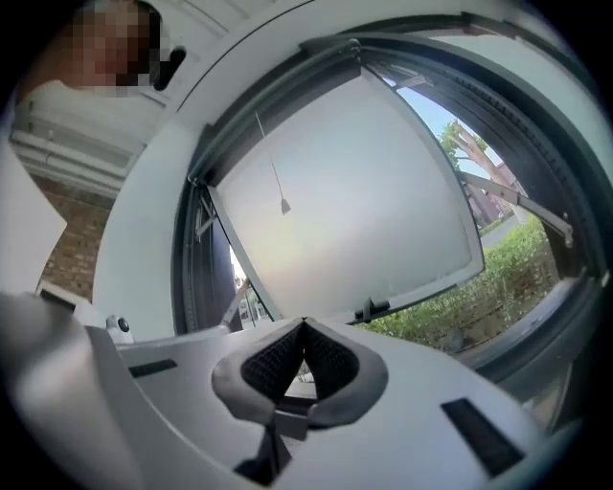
The distance between the lens and the spot at x=395, y=176 is 14.1 inches.
In this image, the depth of the spot at x=317, y=233 is roughly 18.5 inches.
Measured from the camera, the spot at x=347, y=226 is 17.1 inches away.
Taking depth into account, the spot at x=395, y=176 and the spot at x=317, y=233 are 11.7 inches apart.
